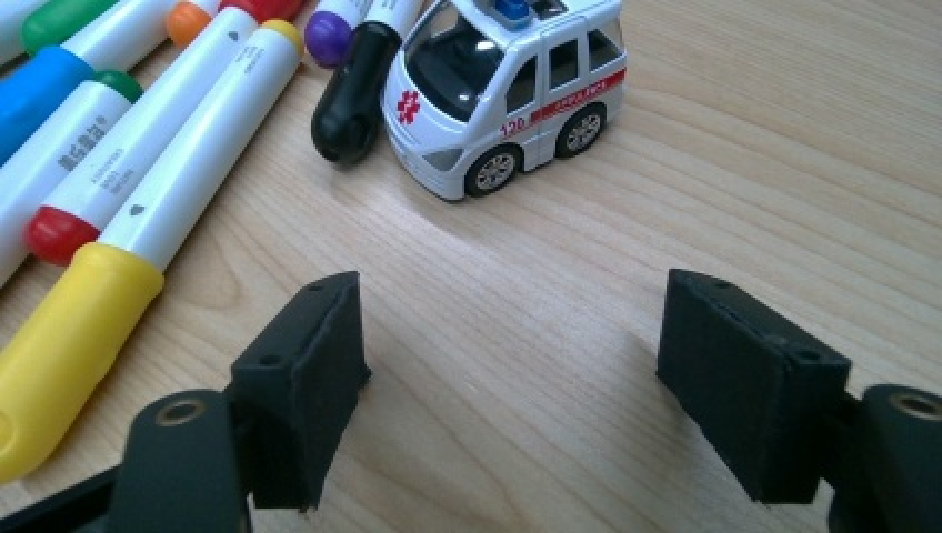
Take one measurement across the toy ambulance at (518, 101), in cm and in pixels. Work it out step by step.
Physical size ≈ 6.4 cm
Opposite edges: (381, 101), (620, 101)
Size in pixels = 620 - 381 = 239 px
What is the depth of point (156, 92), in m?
0.13
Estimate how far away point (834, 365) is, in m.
0.06
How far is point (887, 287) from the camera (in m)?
0.12
